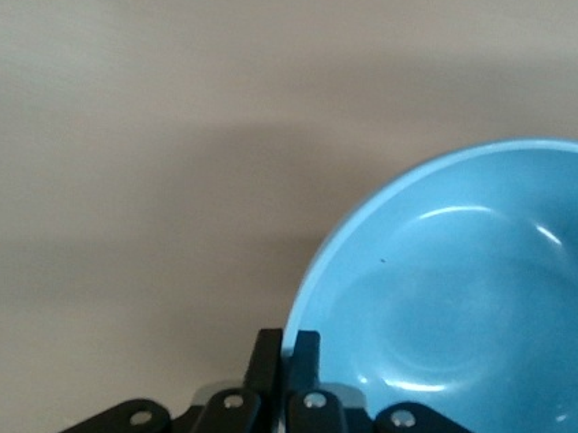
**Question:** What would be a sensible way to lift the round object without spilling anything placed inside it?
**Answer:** Grip the rim and keep it level.

**Question:** Distance of the point at (x=12, y=89) from the lens?
**Answer:** Approximately 23.4 cm

**Question:** How much extra depth does the point at (x=545, y=59) have over the blue bowl seen at (x=536, y=312)?
**Answer:** Approximately 5.8 cm

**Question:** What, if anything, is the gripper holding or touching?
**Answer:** The gripper's jaws appear to be closed on the rim of the blue bowl.

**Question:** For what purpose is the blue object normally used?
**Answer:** Holding food or other small items.

**Question:** Give the range difference of the point at (x=258, y=213) relative to the point at (x=474, y=329).
**Answer:** Approximately 6.9 cm

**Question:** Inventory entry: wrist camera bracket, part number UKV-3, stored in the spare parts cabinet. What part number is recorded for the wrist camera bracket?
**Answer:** The recorded part number is UKV-3.

**Question:** whats closer to the camera the point at (x=547, y=365) or the point at (x=47, y=350)
**Answer:** The point at (x=547, y=365)

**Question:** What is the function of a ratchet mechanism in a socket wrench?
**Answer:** It allows the handle to drive the fastener in one direction and swing back freely in the other.

